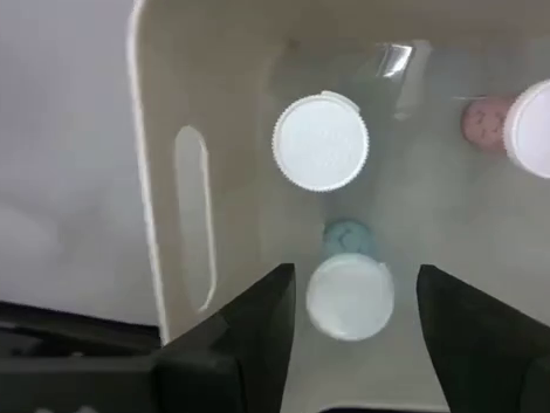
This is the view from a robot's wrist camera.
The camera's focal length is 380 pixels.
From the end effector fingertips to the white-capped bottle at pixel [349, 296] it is 2 cm.
